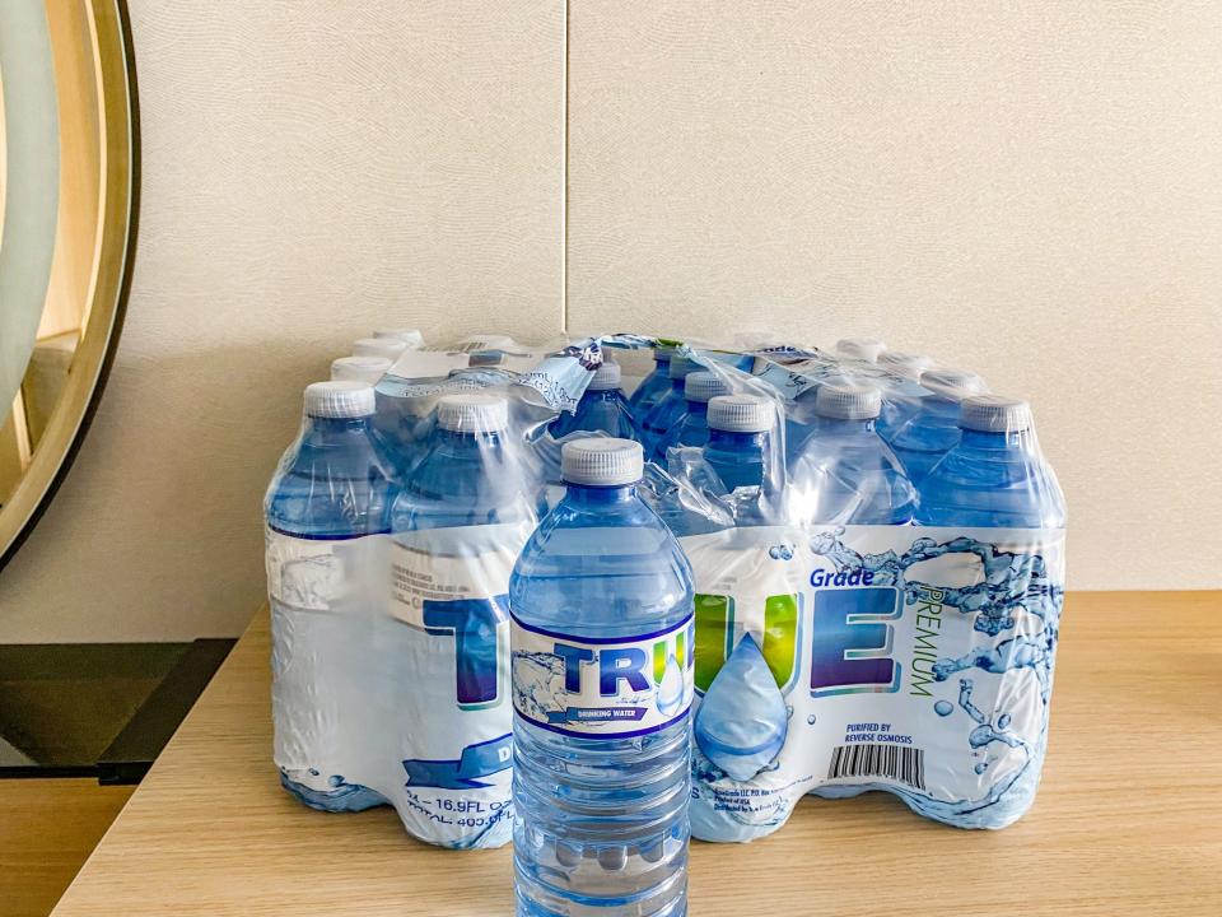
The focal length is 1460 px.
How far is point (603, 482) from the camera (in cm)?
57.5
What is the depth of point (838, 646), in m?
0.65
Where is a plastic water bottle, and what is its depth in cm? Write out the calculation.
Pixel: (455, 625)
Endpoints: (443, 843), (466, 392)
Span in pixels = sqrt((466 - 443)^2 + (843 - 392)^2) = 452 px
Real span ≈ 19.1 cm
Depth = focal length * real span / span in pixels = 1460 * 19.1 / 452 = 61.7 cm
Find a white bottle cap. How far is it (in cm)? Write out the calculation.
Pixel: (602, 461)
Endpoints: (560, 461), (644, 461)
Span in pixels = 644 - 560 = 84 px
Real span ≈ 3.3 cm
Depth = focal length * real span / span in pixels = 1460 * 3.3 / 84 = 57.4 cm
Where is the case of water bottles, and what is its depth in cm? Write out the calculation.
Pixel: (774, 540)
Endpoints: (271, 566), (1060, 585)
Span in pixels = sqrt((1060 - 271)^2 + (585 - 566)^2) = 789 px
Real span ≈ 34.6 cm
Depth = focal length * real span / span in pixels = 1460 * 34.6 / 789 = 64.0 cm
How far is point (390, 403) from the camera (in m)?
0.67
